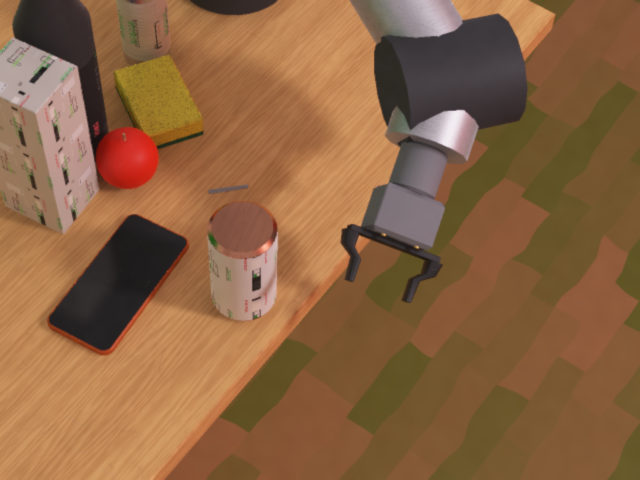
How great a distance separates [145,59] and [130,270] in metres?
0.279

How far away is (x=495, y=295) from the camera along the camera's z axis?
217.7 centimetres

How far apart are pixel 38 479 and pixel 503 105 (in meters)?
0.552

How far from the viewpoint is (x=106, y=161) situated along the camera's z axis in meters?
1.311

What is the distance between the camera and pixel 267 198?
135.3 centimetres

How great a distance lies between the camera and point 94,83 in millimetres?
1285

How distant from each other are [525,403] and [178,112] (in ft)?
3.063

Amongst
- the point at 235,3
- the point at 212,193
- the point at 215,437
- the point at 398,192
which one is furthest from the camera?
the point at 215,437

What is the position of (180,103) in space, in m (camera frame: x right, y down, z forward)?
(-0.153, -0.150, 1.386)

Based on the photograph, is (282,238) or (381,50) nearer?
(381,50)

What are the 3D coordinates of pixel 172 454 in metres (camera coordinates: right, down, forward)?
(-0.138, 0.201, 1.183)

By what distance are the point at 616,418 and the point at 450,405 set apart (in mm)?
271

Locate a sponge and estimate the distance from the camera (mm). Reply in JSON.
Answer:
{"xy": [159, 101], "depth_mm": 1387}

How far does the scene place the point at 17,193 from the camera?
4.252ft

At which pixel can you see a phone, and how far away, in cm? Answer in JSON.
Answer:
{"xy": [118, 284], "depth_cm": 127.5}

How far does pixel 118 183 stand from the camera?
4.336 ft

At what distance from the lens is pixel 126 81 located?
140.1cm

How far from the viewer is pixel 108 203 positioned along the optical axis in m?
1.341

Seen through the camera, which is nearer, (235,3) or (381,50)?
(381,50)
